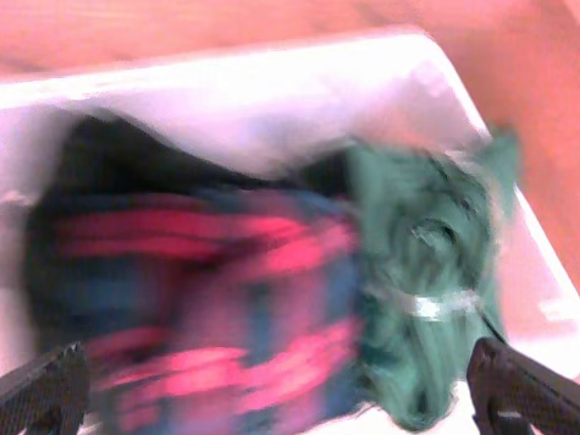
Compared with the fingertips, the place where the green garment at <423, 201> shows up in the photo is higher.
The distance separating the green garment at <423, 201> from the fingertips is 19 centimetres.
